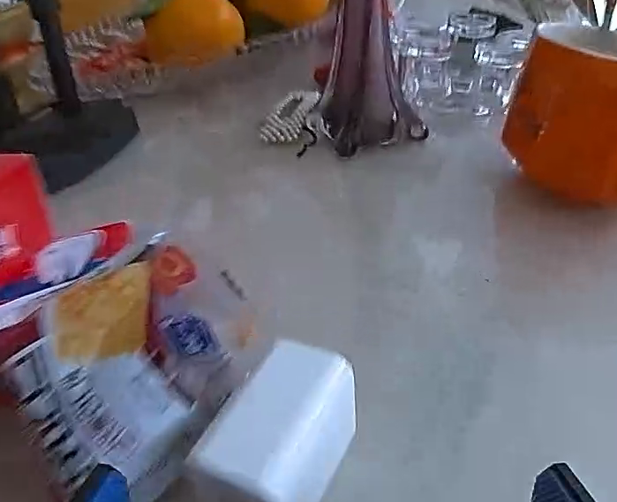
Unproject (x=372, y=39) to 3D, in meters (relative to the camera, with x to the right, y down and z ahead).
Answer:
(0.036, -0.125, 0.300)

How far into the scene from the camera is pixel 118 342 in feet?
0.444

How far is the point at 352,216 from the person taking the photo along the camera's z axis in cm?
26.0

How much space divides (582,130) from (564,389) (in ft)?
0.419

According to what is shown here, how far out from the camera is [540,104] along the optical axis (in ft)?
0.791

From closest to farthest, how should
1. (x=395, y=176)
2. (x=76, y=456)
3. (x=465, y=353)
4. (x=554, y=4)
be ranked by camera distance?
(x=76, y=456), (x=465, y=353), (x=395, y=176), (x=554, y=4)

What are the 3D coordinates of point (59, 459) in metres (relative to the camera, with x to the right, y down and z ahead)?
(-0.066, 0.053, 0.124)

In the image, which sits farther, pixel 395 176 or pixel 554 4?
pixel 554 4

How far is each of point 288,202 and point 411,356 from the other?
4.69 inches

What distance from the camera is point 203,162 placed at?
1.063 ft

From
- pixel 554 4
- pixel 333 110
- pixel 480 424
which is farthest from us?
pixel 554 4

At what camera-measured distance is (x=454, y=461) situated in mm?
149

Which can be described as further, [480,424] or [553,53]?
[553,53]

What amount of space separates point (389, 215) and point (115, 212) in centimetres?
14.9

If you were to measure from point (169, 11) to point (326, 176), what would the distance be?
18.1 centimetres

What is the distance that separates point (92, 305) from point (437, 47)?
0.996 ft

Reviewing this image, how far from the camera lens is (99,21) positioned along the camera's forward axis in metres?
0.534

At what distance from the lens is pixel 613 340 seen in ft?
0.594

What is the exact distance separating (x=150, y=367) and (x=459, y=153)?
0.754 feet

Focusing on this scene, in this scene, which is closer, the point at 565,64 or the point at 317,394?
the point at 317,394

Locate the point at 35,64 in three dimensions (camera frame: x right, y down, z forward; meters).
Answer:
(-0.263, -0.187, 0.459)

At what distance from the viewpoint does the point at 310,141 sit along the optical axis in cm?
32.9

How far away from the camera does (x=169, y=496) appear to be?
0.148 metres
